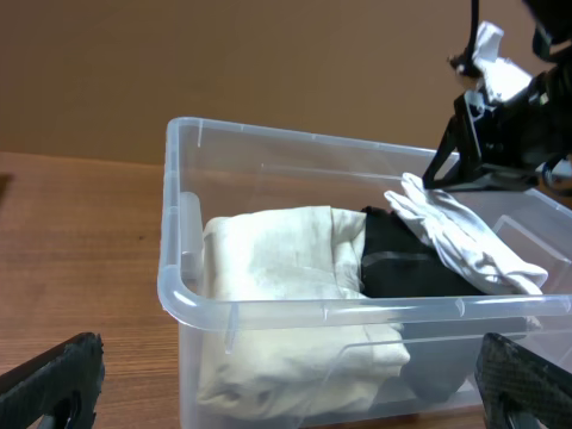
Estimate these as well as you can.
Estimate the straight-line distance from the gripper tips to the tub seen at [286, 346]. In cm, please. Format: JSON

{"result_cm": 10.4}

